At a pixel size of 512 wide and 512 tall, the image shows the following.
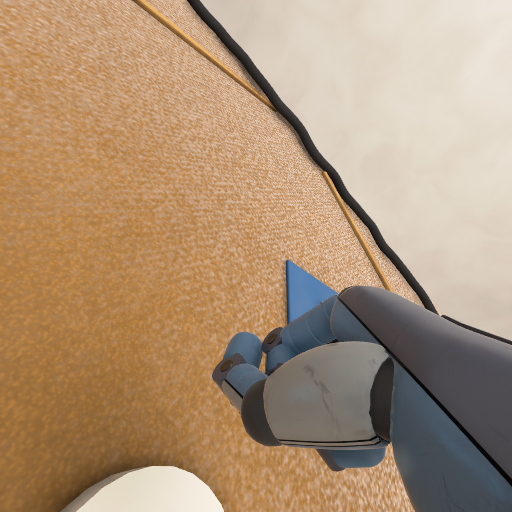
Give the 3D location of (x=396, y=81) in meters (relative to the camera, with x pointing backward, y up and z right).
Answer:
(-2.050, 1.134, 0.913)

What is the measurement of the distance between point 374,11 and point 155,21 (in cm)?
212.2

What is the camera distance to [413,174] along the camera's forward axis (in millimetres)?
2279

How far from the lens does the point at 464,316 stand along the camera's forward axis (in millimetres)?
2664

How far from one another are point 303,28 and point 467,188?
1.560 meters

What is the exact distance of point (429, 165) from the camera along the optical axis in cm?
221.5

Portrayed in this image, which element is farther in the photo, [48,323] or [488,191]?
[488,191]

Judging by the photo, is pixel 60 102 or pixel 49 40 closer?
pixel 60 102

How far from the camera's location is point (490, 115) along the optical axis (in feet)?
6.449

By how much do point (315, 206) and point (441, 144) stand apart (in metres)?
2.144

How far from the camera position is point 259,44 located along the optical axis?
222.5cm

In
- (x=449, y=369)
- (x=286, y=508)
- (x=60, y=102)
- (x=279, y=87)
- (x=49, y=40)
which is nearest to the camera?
(x=449, y=369)

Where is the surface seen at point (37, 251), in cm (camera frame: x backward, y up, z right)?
(-16.7, 0.2, -11.6)

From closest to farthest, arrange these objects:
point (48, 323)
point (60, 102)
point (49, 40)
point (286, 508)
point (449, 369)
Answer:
point (449, 369), point (48, 323), point (286, 508), point (60, 102), point (49, 40)

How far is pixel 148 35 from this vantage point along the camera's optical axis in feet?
1.182

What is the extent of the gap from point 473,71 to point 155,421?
250.2 centimetres

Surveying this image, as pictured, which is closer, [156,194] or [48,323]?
[48,323]

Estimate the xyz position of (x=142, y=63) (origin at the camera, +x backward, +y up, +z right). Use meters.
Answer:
(-0.324, 0.198, -0.117)

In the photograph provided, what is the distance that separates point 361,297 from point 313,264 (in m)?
0.272

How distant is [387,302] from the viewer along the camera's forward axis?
94 millimetres

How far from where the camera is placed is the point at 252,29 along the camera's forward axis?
219.6 cm

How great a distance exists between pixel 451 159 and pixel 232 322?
8.024 ft

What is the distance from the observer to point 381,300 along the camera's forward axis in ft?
0.317
